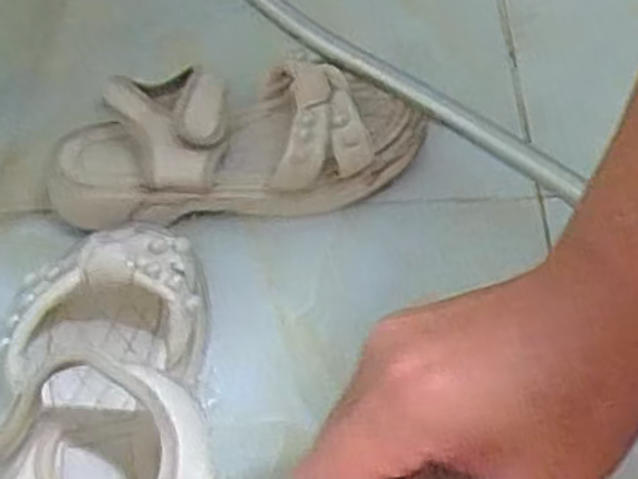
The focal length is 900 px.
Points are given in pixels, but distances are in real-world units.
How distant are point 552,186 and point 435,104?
7.6cm

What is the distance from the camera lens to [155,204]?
0.471 m

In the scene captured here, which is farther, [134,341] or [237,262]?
[237,262]

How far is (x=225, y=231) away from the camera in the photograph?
0.471m

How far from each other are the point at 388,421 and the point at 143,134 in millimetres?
279

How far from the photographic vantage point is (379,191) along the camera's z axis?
0.480 meters

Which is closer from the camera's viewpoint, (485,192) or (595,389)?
(595,389)

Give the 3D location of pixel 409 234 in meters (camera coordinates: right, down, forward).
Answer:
(0.048, -0.003, 0.476)

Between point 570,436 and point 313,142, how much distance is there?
0.256 meters

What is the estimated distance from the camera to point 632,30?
587 mm

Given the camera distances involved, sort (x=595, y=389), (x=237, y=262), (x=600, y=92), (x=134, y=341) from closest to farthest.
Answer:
(x=595, y=389), (x=134, y=341), (x=237, y=262), (x=600, y=92)

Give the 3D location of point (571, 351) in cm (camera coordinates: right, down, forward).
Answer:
(6.7, 3.0, 23.8)

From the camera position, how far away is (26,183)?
0.504 metres

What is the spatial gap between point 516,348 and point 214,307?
22.4 cm

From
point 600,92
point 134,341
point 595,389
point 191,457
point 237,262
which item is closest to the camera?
point 595,389

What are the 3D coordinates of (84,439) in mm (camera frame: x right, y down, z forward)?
(-98, 84, 376)

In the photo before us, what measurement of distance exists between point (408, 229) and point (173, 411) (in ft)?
0.611

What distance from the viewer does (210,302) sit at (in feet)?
1.431

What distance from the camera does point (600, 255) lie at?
252 millimetres

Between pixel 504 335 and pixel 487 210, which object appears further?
pixel 487 210

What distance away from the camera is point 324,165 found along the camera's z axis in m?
0.476

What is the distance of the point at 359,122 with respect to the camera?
0.460 m

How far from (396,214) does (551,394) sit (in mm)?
251
